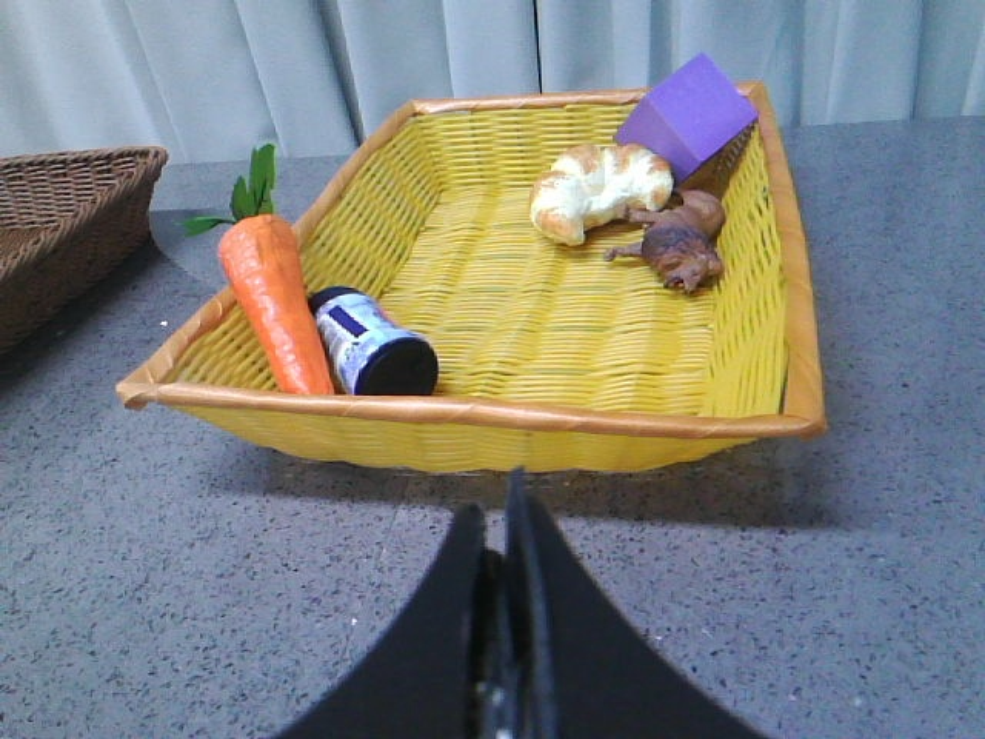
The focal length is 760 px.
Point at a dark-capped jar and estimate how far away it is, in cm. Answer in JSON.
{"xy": [371, 347], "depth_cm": 36.2}
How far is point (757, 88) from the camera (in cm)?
55.0
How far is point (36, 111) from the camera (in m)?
0.838
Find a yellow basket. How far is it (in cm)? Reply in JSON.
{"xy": [464, 417], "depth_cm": 29.3}
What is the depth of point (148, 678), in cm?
28.7
